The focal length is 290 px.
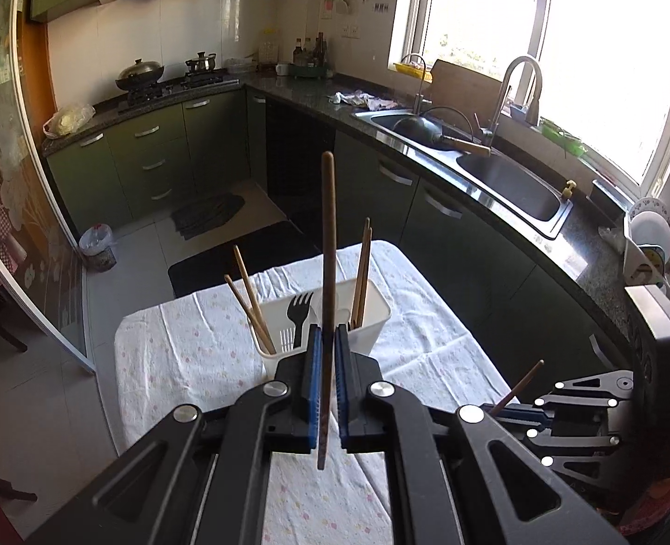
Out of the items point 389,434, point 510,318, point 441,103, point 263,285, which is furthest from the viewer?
point 441,103

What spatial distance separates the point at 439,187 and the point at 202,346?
67.5cm

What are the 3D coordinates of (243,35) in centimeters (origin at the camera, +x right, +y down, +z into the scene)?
(-67.5, -177.3, 151.4)

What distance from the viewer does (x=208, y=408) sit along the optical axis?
0.34 meters

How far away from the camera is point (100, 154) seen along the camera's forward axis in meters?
1.07

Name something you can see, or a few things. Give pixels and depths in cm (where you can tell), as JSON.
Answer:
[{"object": "stove", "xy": [166, 85]}, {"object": "black fork", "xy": [299, 315], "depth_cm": 32.3}, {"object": "white utensil holder", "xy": [375, 320]}, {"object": "steel sink", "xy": [510, 182], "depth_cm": 89.4}, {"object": "long wooden chopstick", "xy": [327, 238]}]

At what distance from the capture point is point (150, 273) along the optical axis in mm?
1360

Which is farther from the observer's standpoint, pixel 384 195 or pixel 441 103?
pixel 441 103

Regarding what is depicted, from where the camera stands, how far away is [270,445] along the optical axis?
67 millimetres

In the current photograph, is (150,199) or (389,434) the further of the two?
(150,199)

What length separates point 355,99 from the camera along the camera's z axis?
42.80 inches

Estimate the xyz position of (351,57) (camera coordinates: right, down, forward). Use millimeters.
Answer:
(107, -1283, 1360)

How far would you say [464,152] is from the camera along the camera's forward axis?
83.9 cm

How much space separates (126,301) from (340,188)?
1.23 m

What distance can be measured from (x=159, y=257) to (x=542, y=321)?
1.79 meters

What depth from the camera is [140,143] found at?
1.22m

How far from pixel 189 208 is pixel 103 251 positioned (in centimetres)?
67.5

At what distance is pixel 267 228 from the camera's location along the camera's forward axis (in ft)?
5.46
